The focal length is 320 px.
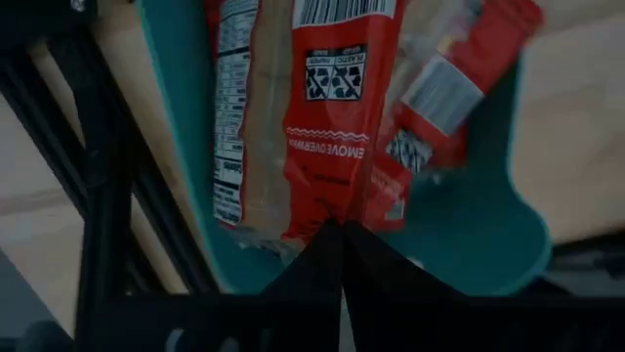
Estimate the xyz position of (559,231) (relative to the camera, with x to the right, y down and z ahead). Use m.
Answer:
(0.245, 0.052, 0.314)

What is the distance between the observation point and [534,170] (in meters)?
0.287

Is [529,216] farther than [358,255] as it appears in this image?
Yes

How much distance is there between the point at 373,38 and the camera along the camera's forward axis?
0.098m

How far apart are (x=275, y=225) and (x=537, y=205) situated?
28.9 cm

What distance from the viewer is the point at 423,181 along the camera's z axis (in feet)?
0.822

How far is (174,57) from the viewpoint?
0.140 m

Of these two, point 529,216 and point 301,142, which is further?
point 529,216

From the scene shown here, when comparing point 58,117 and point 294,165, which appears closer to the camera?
point 294,165

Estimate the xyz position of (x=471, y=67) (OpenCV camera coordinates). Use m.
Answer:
(0.077, -0.055, 0.155)

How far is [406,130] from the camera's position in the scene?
160 millimetres

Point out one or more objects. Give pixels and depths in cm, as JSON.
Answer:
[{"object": "red bag", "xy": [331, 128], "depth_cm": 10.7}, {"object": "basket", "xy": [469, 235], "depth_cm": 20.2}]

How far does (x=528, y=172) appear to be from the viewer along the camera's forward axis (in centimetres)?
28.8

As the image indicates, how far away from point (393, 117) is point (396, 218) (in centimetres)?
5.5

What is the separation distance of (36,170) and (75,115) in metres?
0.069

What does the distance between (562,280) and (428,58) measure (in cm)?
30.2

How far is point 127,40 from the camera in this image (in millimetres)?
238

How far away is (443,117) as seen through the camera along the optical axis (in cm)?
16.1
